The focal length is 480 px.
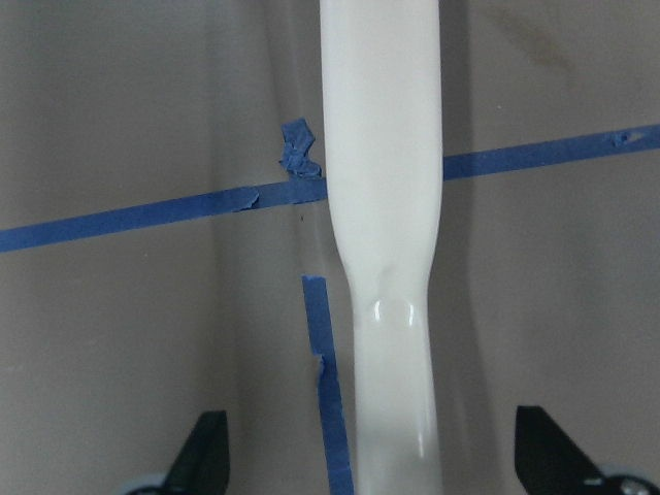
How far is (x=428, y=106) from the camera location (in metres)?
0.158

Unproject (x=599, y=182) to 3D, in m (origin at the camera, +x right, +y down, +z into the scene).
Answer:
(0.110, -0.027, 0.196)

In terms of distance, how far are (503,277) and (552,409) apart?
0.056 m

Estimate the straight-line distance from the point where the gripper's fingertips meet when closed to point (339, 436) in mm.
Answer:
44

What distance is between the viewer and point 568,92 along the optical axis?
200mm

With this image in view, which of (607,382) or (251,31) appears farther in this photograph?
(251,31)

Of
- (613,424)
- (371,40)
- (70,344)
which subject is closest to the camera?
(371,40)

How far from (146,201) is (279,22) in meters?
0.098

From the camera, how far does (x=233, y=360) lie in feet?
0.669

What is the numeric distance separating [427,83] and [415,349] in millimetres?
88

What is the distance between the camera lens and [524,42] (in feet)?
0.664

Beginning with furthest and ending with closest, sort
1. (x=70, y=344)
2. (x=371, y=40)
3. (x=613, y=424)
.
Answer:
(x=70, y=344), (x=613, y=424), (x=371, y=40)

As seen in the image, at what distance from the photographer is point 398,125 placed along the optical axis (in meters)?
0.156

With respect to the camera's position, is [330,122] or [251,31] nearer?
[330,122]

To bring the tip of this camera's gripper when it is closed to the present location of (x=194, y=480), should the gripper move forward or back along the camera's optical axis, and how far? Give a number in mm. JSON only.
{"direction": "back", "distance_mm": 48}

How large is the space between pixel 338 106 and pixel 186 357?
0.406 ft

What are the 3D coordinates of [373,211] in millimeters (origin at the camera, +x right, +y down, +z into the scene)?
(14, -12, 156)

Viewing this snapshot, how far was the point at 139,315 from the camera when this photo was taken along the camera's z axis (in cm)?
20.9

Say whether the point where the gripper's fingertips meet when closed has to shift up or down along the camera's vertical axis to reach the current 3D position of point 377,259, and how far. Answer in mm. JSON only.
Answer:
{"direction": "up", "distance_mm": 54}

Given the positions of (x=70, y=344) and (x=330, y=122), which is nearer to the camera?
(x=330, y=122)

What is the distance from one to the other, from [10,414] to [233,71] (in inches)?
7.14

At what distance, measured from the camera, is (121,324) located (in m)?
0.210

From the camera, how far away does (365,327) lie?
0.158 m

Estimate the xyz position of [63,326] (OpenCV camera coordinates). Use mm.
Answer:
(-119, 35, 212)

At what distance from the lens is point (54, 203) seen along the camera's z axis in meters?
0.215

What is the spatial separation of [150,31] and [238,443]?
0.185m

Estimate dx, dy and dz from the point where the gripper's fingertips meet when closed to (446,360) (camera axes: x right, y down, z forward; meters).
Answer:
(0.035, -0.011, 0.036)
